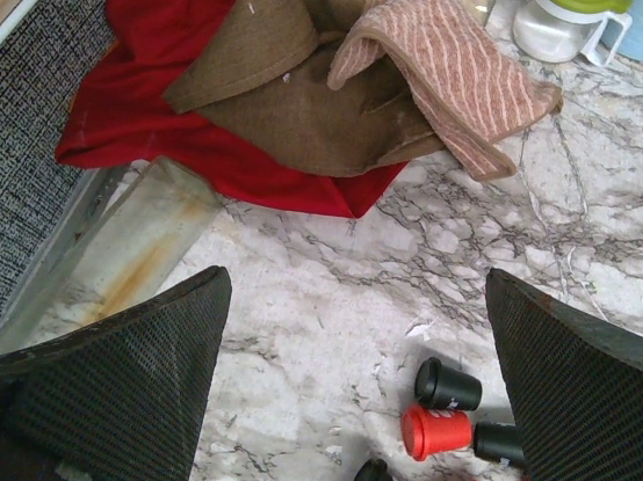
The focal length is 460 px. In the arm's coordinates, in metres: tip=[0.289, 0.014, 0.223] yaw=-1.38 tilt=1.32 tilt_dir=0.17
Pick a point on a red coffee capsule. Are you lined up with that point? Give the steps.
Red coffee capsule: at (432, 431)
Spot straight below the gripper: (328, 368)
Offset right in the image ≈ 0.071 m
Offset up in the image ≈ -0.044 m
Image right, in the arm's axes = (cos(yaw), sin(yaw)) = (cos(-1.38), sin(-1.38)) = (0.190, -0.982)
Image up, in the arm's axes = (-sin(yaw), cos(yaw)) = (0.982, 0.190)
Move = offset right · image right + offset up · image up = 0.071 · (0.190, -0.982) + (-0.044) · (0.982, 0.190) = (-0.030, -0.078) m
Goal = tip + move = (0.289, 0.014) + (-0.030, -0.078) = (0.259, -0.064) m
Length of the move = √((-0.030)² + (-0.078)²) = 0.084 m
Lined up (within 0.02 m)? 0.084 ≥ 0.02, so no
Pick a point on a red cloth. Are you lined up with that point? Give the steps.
Red cloth: at (166, 8)
Spot straight below the gripper: (328, 368)
Offset right in the image ≈ -0.167 m
Offset up in the image ≈ 0.322 m
Image right, in the arm's axes = (cos(yaw), sin(yaw)) = (cos(-1.38), sin(-1.38)) = (0.190, -0.982)
Image up, in the arm's axes = (-sin(yaw), cos(yaw)) = (0.982, 0.190)
Move = offset right · image right + offset up · image up = -0.167 · (0.190, -0.982) + 0.322 · (0.982, 0.190) = (0.284, 0.225) m
Goal = tip + move = (0.289, 0.014) + (0.284, 0.225) = (0.573, 0.239) m
Length of the move = √(0.284² + 0.225²) = 0.362 m
Lined up (within 0.02 m)? 0.362 ≥ 0.02, so no
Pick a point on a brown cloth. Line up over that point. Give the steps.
Brown cloth: at (478, 97)
Spot straight below the gripper: (328, 368)
Offset right in the image ≈ 0.126 m
Offset up in the image ≈ 0.229 m
Image right, in the arm's axes = (cos(yaw), sin(yaw)) = (cos(-1.38), sin(-1.38)) = (0.190, -0.982)
Image up, in the arm's axes = (-sin(yaw), cos(yaw)) = (0.982, 0.190)
Move = offset right · image right + offset up · image up = 0.126 · (0.190, -0.982) + 0.229 · (0.982, 0.190) = (0.249, -0.080) m
Goal = tip + move = (0.289, 0.014) + (0.249, -0.080) = (0.538, -0.066) m
Length of the move = √(0.249² + (-0.080)²) = 0.262 m
Lined up to begin with (within 0.02 m)? 0.262 ≥ 0.02, so no
